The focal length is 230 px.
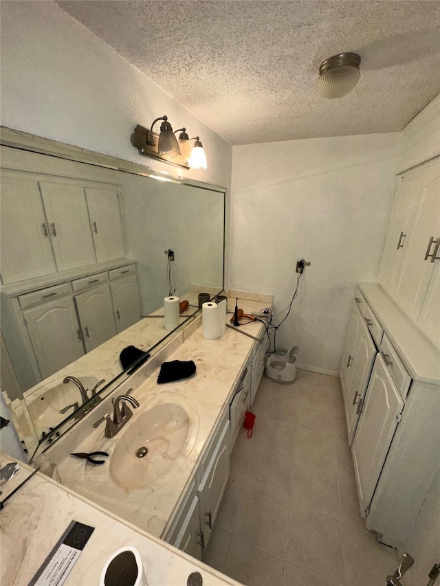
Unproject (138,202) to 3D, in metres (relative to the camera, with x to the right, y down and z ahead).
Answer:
(-0.44, -0.49, 1.23)

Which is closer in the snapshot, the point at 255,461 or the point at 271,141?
the point at 255,461

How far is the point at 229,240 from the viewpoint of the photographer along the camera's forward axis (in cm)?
235

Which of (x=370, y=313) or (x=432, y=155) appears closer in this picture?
(x=432, y=155)

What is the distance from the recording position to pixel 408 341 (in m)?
1.12

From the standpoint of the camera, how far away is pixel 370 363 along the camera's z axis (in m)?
1.44

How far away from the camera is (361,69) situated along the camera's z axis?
39.2 inches

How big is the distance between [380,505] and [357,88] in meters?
2.11

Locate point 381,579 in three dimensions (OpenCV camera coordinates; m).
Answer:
(0.79, 1.41, 1.12)

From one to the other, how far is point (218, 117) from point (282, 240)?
115 centimetres

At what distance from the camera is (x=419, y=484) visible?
41.4 inches

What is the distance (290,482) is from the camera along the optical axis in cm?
151

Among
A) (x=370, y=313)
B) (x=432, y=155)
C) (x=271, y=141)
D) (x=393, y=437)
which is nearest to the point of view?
(x=393, y=437)

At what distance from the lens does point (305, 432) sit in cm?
186

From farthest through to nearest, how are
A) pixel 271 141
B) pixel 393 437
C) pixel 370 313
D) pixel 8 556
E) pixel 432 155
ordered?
pixel 271 141, pixel 370 313, pixel 432 155, pixel 393 437, pixel 8 556

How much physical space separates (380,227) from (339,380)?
1.55m

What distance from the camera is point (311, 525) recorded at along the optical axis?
1.31m

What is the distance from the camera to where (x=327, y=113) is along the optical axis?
56.2 inches

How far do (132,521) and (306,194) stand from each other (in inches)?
91.4

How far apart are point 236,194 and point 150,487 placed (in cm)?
222

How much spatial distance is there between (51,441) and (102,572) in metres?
0.53

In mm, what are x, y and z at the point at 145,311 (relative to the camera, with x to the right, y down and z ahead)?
(-440, 110, 1346)

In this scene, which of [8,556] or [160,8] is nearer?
[8,556]
